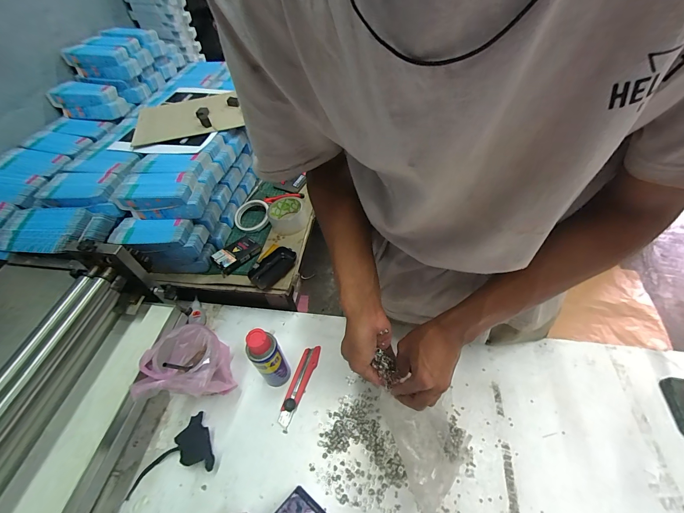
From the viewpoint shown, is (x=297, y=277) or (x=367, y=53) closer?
(x=367, y=53)

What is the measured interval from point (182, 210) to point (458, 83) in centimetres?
57.0

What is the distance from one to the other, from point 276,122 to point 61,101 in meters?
0.830

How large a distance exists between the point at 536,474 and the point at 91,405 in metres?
0.723

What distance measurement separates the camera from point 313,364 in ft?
1.995

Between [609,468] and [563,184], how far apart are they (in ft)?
1.826

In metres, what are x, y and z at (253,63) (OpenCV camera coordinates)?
(-0.080, -0.174, 0.269)

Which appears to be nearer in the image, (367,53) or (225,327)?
(367,53)

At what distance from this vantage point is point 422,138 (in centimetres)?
21.1

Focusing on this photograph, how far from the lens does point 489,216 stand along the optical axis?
280 millimetres

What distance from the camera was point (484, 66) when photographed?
0.166 metres

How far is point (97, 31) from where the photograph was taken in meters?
0.871

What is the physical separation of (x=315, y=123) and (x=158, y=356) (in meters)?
0.437

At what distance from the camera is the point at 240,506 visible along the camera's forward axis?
47.8 cm

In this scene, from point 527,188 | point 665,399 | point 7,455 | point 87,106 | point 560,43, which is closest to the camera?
point 560,43

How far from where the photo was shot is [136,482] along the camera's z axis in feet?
1.641

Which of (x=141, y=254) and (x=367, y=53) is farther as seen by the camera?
(x=141, y=254)

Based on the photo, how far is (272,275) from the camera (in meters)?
0.646

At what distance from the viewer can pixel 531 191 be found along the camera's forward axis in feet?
0.773

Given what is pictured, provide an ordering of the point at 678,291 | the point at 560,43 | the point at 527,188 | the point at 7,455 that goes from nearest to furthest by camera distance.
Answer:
the point at 560,43, the point at 527,188, the point at 7,455, the point at 678,291

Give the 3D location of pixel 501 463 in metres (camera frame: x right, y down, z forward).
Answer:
(0.266, 0.344, 0.495)

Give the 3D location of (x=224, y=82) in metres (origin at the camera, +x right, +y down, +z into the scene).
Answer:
(-0.356, -0.525, 0.900)

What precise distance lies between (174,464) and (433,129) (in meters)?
0.645
